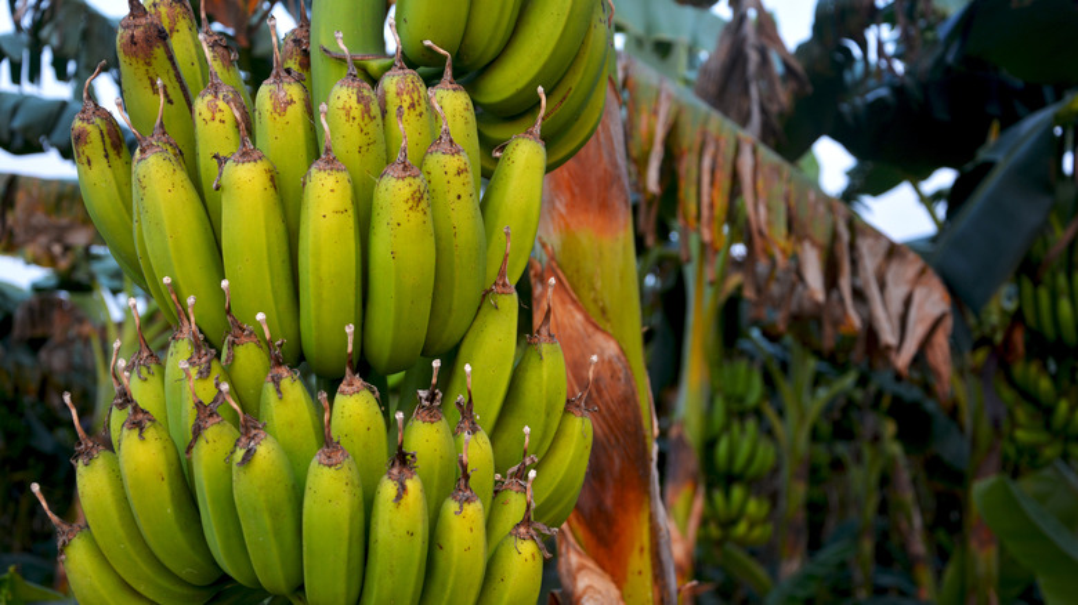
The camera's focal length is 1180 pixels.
the green banana @ column 329, row 261 measured width: 1.5 in.
